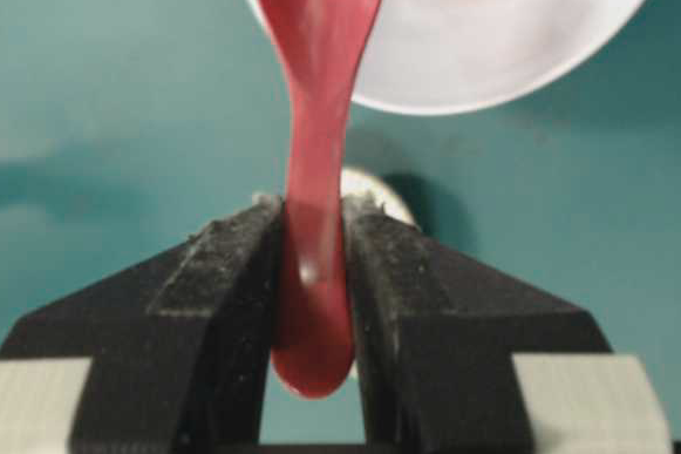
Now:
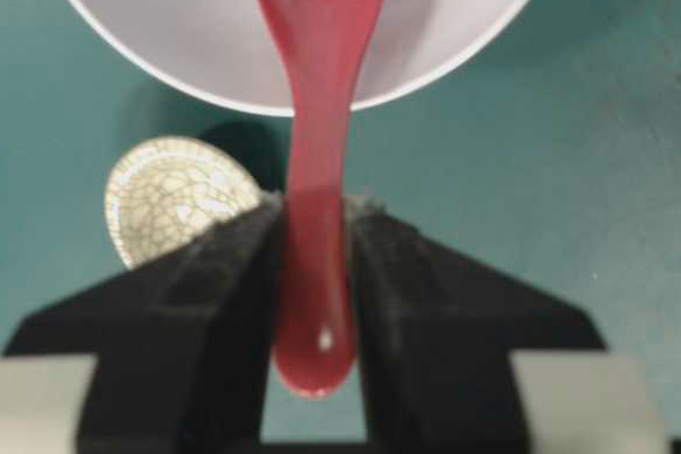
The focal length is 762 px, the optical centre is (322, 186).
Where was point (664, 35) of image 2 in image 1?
out of view
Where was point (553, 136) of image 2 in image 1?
out of view
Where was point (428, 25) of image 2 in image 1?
[563, 46]
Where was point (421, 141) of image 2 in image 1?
[568, 194]
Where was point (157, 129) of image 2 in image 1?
hidden
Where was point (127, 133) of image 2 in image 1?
hidden
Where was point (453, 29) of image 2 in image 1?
[582, 40]
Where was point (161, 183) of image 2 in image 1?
hidden
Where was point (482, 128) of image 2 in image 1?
[629, 181]
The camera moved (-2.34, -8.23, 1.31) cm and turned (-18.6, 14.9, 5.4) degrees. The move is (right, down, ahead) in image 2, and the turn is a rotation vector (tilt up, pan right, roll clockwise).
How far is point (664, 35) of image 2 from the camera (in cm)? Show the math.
Match in image 1: out of view, so can't triangulate
Depth by eye: about 25.2 cm
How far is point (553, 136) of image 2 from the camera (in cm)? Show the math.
Match in image 1: out of view, so can't triangulate
Depth by eye: about 27.0 cm
